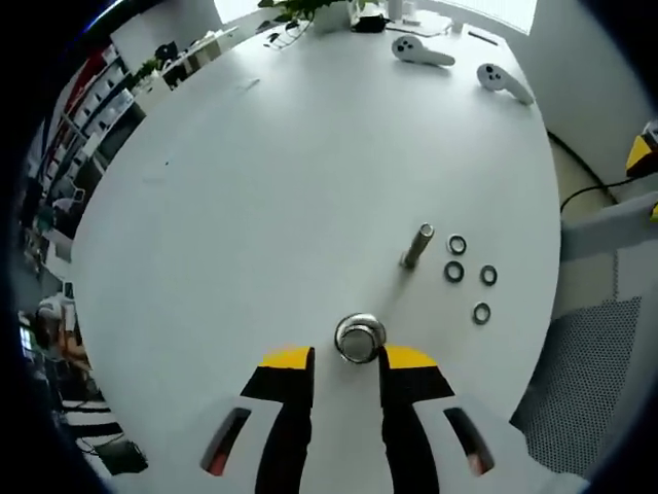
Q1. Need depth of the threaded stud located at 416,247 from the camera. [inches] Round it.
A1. 6 inches

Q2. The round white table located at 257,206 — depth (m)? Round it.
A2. 0.22 metres

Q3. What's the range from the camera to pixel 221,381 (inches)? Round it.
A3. 6 inches

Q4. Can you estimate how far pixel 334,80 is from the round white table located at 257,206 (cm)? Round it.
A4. 27 centimetres

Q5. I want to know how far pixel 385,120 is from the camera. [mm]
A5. 245 millimetres

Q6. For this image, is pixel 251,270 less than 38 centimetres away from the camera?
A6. yep

